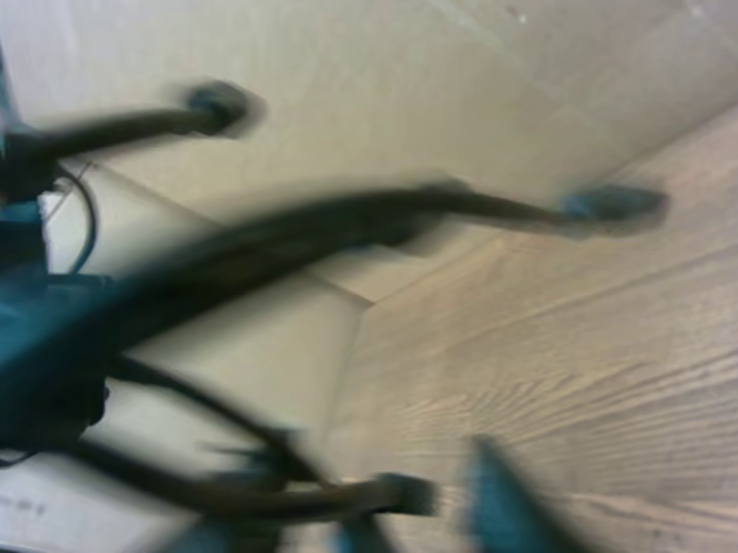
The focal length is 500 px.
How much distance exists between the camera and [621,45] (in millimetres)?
464

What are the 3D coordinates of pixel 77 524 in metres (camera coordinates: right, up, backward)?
(-0.490, -0.419, -0.855)

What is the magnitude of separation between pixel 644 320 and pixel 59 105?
0.883 metres

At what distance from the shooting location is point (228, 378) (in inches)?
40.50

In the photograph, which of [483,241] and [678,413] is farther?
[483,241]

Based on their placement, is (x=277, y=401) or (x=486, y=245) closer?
(x=486, y=245)

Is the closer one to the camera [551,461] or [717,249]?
[717,249]

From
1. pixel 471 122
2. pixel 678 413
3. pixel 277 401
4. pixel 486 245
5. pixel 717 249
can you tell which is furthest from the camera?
pixel 277 401

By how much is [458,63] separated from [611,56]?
15.1cm

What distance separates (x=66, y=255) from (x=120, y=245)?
0.315 feet

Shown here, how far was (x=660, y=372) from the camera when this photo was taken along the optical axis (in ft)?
1.416

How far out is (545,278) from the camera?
0.632 metres

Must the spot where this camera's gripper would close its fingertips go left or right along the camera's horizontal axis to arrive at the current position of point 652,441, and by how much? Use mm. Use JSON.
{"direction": "right", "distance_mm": 237}

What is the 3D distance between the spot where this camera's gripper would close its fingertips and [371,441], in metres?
0.819

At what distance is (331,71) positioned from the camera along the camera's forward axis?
0.586 m

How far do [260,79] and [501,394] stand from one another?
49.7cm

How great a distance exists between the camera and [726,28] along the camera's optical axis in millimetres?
424

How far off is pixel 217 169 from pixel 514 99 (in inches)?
19.84

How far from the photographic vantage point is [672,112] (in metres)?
0.509

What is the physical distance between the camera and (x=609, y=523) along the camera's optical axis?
41.6 centimetres

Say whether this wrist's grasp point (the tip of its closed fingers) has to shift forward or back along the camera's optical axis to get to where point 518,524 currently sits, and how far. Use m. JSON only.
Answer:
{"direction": "back", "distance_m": 0.020}

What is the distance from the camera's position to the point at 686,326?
0.427 m

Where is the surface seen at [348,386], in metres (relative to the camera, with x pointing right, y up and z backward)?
(-0.043, -0.236, -1.077)

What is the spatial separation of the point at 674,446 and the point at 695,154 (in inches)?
11.66

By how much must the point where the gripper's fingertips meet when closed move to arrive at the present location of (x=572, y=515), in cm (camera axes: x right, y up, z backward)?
(2.2, 0.4, 3.3)

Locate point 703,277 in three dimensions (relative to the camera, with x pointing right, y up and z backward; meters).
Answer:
(0.300, -0.001, -0.432)

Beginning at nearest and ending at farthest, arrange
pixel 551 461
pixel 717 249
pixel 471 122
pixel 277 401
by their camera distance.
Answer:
pixel 717 249 < pixel 551 461 < pixel 471 122 < pixel 277 401
